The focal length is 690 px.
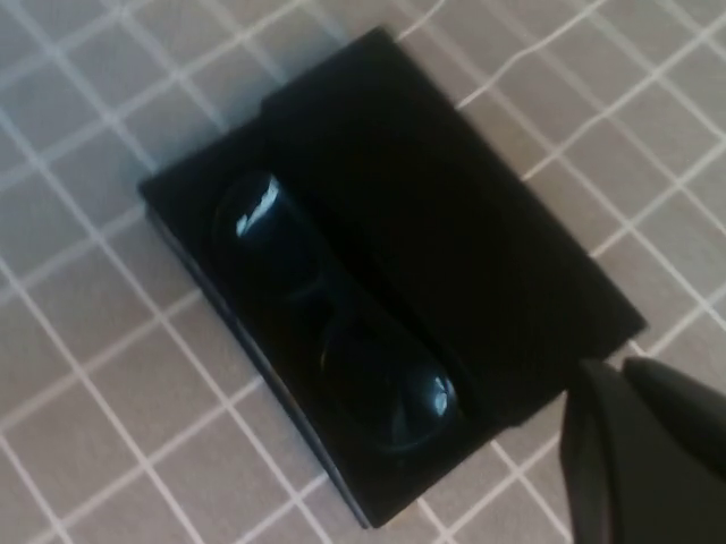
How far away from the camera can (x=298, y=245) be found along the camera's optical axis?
27.8 cm

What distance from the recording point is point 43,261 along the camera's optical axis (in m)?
0.307

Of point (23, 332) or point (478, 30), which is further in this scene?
point (478, 30)

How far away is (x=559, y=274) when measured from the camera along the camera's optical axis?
0.272 meters

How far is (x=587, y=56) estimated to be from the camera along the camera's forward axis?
0.360m

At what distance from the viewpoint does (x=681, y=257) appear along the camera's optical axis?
32.6 cm

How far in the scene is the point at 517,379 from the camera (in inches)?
10.25

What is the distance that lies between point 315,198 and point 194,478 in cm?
12.5

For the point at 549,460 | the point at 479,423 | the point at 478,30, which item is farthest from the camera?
the point at 478,30

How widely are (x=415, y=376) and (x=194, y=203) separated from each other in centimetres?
11.5

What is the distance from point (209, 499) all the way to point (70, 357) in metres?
0.085

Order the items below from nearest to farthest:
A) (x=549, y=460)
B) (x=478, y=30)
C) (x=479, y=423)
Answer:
1. (x=479, y=423)
2. (x=549, y=460)
3. (x=478, y=30)

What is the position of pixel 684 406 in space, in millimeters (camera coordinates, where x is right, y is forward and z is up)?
(45, 97, -17)

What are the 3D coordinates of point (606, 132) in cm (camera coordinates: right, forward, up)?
(12.2, 34.5, 7.7)

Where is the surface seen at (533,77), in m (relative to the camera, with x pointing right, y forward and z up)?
(0.088, 0.353, 0.107)

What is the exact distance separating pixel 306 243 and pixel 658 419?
0.648 feet

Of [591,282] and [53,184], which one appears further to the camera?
[53,184]

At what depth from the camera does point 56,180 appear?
12.58 inches

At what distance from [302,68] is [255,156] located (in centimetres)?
8.2

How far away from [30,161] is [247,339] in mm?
141

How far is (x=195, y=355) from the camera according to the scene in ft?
0.976

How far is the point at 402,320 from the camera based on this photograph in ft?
0.876

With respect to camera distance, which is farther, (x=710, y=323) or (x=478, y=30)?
(x=478, y=30)
